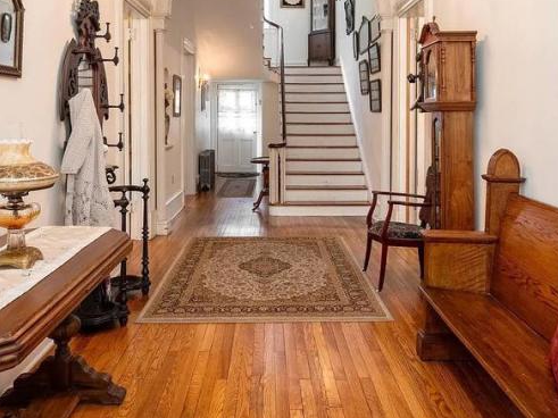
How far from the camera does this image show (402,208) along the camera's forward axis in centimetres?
520

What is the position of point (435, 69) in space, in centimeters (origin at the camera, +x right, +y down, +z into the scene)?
(98, -89, 315)

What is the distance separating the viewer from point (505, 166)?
265 cm

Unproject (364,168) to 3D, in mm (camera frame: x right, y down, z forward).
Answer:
(1241, -622, 7470)

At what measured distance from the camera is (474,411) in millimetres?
2274

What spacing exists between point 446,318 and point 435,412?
391 mm

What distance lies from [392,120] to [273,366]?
336 centimetres

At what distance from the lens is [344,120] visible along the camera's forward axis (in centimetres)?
863

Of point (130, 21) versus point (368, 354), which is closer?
point (368, 354)

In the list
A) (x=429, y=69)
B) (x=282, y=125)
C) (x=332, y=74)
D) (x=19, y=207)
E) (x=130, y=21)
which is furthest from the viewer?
(x=332, y=74)

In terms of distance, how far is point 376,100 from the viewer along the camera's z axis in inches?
258

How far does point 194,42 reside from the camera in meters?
7.92

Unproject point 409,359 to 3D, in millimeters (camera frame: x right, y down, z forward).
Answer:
(666, 760, 2735)

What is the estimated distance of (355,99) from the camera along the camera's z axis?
8571 millimetres

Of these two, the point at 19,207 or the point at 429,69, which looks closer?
the point at 19,207

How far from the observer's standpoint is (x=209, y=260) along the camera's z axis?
447cm

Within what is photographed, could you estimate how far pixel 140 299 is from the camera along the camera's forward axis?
3.53 metres

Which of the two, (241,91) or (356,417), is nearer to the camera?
(356,417)

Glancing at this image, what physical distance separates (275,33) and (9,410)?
10.2 meters

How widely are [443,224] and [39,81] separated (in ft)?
8.09

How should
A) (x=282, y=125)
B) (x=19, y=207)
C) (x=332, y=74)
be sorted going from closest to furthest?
(x=19, y=207), (x=282, y=125), (x=332, y=74)

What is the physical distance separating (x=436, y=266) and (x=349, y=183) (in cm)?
446

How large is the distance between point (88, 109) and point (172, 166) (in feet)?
12.3
